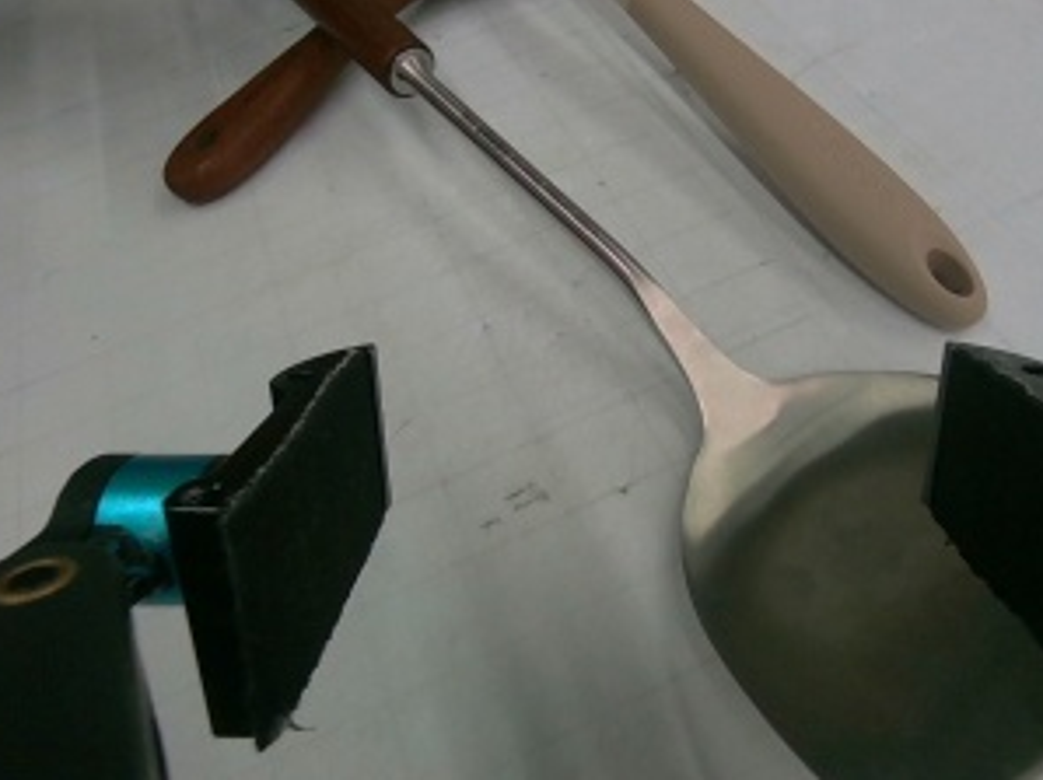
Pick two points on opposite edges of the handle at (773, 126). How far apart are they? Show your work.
Real size ≈ 1.9 cm
Edge pixels: (750, 150), (804, 96)
Apparent size = √((804 − 750)² + (150 − 96)²) = 76 px
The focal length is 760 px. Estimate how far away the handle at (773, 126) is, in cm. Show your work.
Depth = focal length × real size ÷ apparent size = 760 × 1.9 ÷ 76 = 19.0 cm
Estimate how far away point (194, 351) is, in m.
0.200
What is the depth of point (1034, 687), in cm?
12.0
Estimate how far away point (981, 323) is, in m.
0.175
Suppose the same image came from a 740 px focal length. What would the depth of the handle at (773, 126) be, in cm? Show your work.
Depth = focal length × real size ÷ apparent size = 740 × 1.9 ÷ 76 = 18.5 cm
